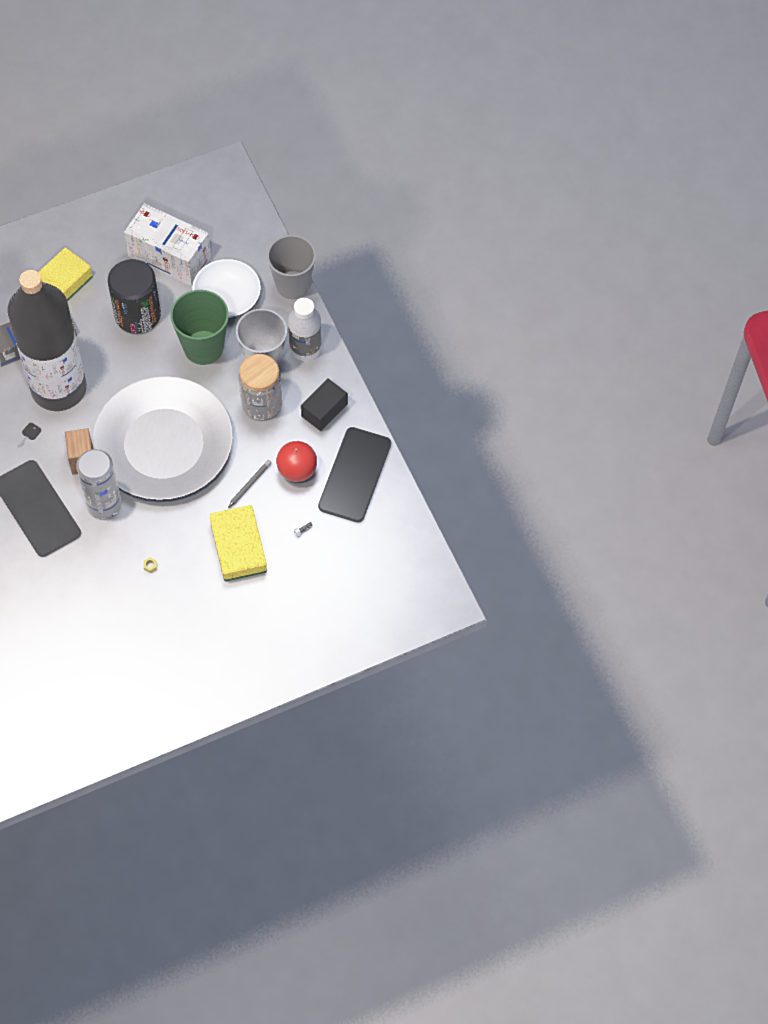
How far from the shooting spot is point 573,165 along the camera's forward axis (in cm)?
444.5

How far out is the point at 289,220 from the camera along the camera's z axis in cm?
436.7

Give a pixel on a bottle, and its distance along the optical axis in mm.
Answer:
(304, 330), 3044 mm

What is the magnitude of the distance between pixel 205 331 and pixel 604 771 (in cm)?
126.2

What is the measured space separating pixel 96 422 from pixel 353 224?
1463mm

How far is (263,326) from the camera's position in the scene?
3.09m

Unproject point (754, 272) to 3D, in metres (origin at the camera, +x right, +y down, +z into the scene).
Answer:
(0.810, -0.524, 4.329)

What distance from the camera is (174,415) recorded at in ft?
10.08

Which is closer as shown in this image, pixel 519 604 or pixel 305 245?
pixel 305 245

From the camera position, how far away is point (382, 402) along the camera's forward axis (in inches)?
164.22

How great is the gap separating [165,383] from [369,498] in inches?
14.59

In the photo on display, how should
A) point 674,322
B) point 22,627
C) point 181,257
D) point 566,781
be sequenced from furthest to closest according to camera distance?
point 674,322 > point 566,781 > point 181,257 > point 22,627

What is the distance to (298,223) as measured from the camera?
14.316 ft

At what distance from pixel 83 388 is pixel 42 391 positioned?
0.07m

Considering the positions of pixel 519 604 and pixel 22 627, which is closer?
pixel 22 627

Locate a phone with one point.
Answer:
(354, 474)

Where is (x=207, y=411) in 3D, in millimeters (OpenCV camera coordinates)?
(-273, -156, 3065)

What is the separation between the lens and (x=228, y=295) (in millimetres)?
3169

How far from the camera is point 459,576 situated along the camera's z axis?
2966 millimetres
